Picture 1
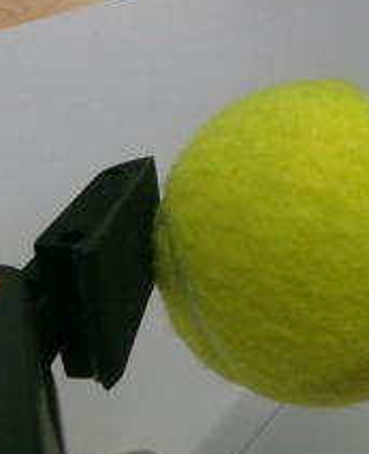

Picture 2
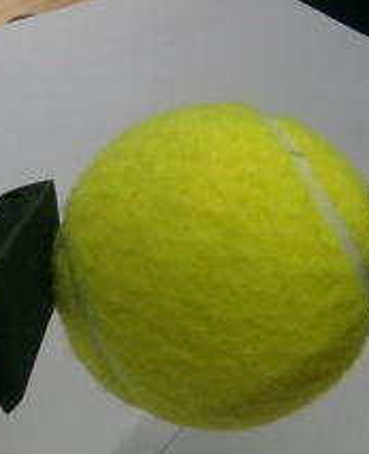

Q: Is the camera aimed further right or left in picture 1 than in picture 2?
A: Left.
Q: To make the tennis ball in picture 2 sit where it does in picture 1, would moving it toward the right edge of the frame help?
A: Yes.
